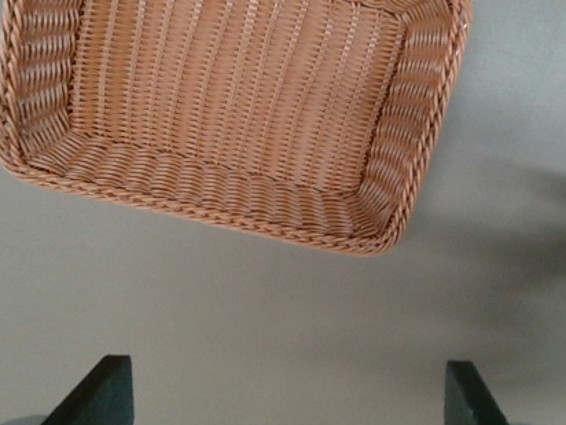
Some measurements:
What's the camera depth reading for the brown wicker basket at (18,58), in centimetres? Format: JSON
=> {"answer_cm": 40.6}
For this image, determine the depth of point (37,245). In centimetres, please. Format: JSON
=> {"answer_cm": 52.5}
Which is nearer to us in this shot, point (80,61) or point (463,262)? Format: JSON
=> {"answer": "point (80,61)"}
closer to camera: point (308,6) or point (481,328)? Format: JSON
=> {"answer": "point (308,6)"}
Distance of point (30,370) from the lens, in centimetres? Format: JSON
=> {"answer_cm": 57.1}
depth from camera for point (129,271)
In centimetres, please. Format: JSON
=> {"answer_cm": 53.9}
